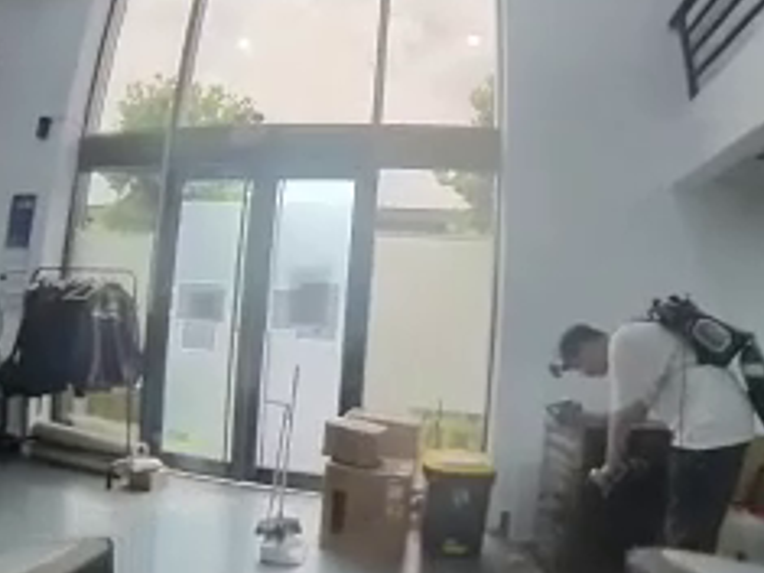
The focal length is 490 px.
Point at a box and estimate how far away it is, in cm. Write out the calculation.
Location: (362, 499)
Endpoints: (322, 509), (406, 514)
Size in the image = sqrt((406 - 322)**2 + (514 - 509)**2) = 84 px
Physical size ~ 45.1 cm
Distance = focal length * physical size / size in the image = 490 * 45.1 / 84 = 263.1 cm
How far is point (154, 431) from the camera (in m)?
3.677
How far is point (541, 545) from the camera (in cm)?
242.4
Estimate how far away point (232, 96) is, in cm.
376.6
